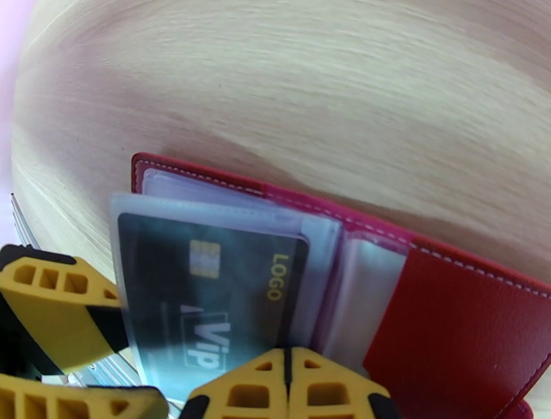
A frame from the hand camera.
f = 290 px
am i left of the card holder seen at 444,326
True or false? True
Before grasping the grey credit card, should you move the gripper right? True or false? False
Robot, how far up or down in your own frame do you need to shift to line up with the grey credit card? Up 3.0 cm
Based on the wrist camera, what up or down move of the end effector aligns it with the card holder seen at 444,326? Up 2.7 cm
